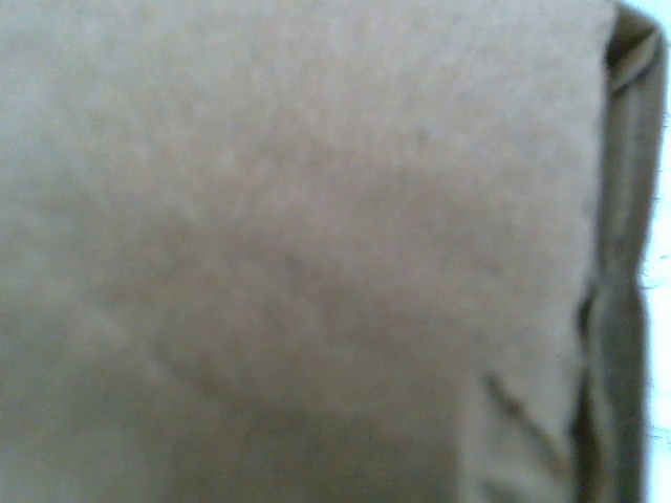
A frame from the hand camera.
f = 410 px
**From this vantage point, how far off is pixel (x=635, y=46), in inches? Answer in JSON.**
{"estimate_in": 9.3}

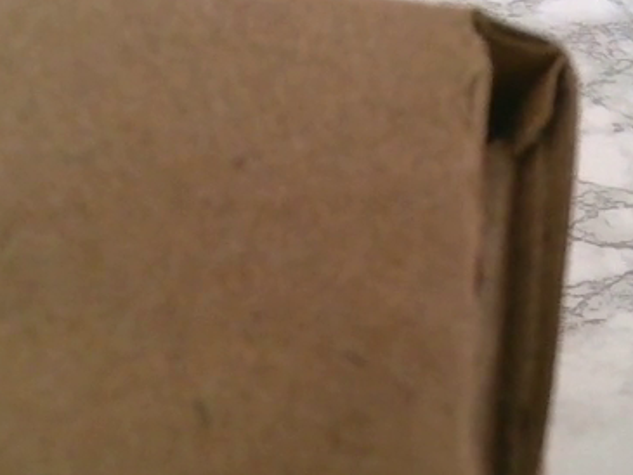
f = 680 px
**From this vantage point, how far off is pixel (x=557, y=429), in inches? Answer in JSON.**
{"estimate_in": 7.4}

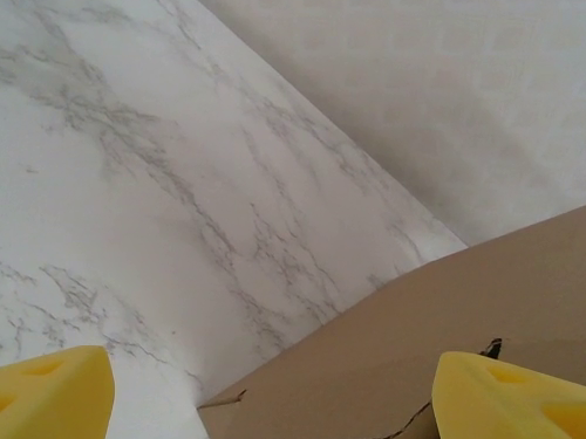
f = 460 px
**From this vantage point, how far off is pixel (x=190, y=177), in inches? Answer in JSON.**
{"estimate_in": 14.9}

